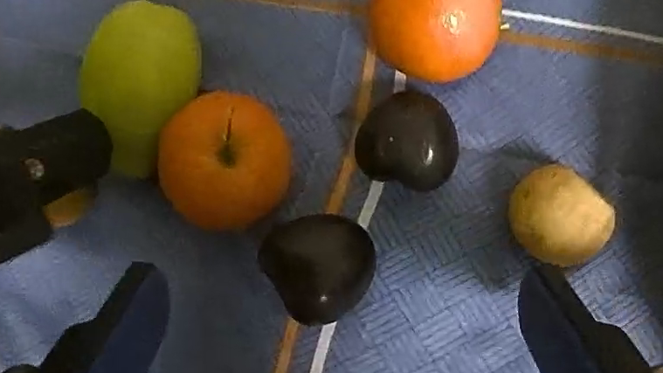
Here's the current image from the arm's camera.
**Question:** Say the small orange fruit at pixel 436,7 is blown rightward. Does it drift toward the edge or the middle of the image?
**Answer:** The edge

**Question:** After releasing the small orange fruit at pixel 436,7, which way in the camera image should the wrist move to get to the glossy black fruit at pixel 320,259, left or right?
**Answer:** Left

